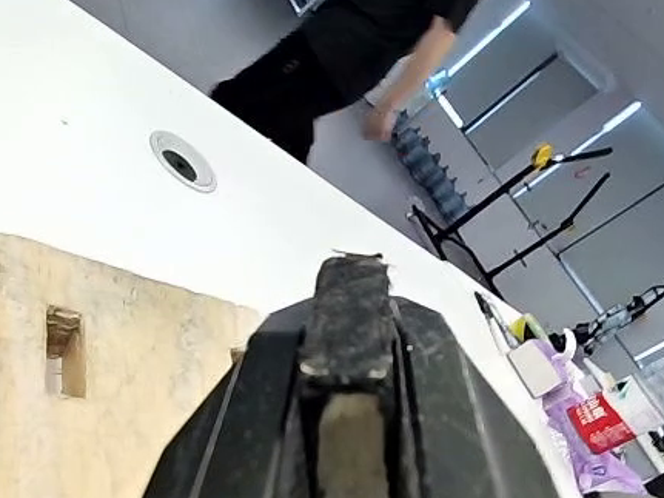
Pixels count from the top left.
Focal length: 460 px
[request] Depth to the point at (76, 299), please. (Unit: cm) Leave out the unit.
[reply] 19.1
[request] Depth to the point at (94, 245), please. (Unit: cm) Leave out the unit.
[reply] 25.4
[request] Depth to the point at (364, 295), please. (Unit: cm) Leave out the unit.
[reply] 7.8
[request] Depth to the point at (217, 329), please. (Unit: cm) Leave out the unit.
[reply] 24.2
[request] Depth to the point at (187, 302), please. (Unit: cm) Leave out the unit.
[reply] 23.7
